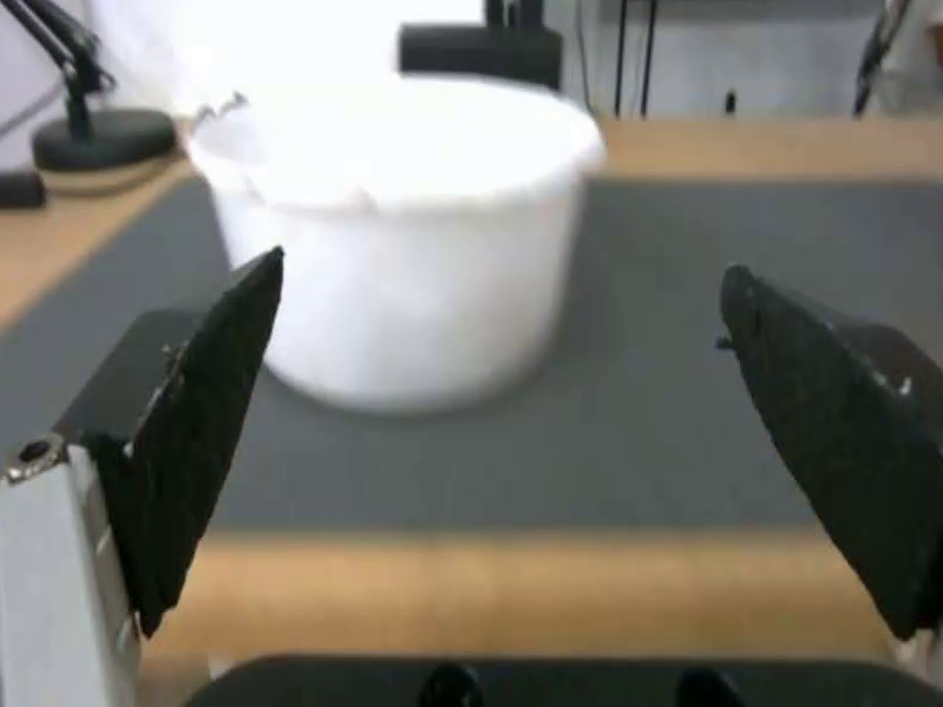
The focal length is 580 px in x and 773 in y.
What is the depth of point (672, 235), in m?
0.488
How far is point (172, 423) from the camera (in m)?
0.088
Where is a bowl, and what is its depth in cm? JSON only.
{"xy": [398, 236], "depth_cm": 24.7}
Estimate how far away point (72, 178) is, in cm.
60.5
